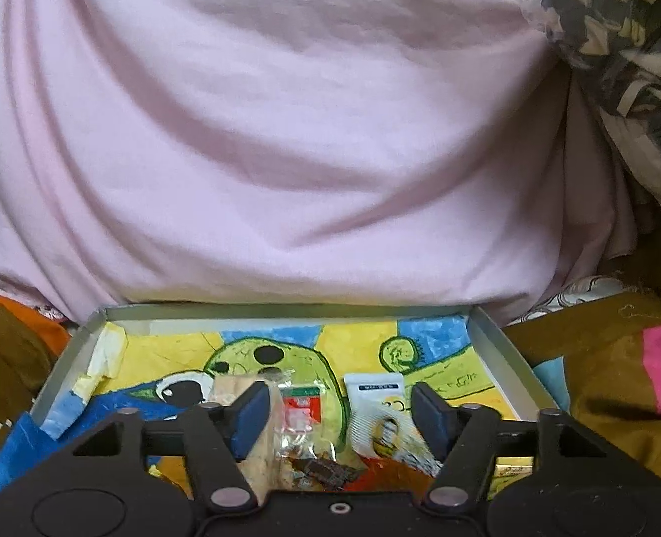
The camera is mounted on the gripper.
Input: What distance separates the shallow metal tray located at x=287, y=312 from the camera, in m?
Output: 0.313
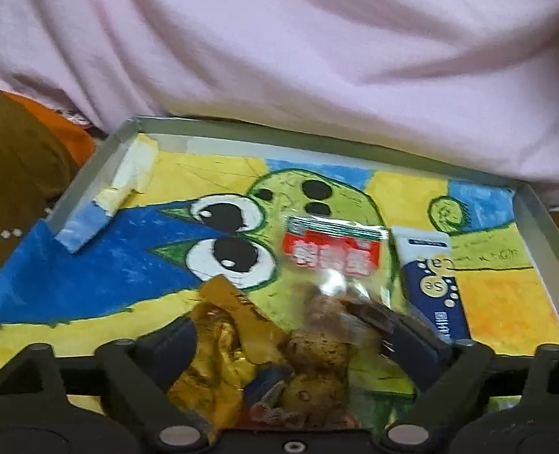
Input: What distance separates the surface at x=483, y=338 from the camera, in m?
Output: 0.210
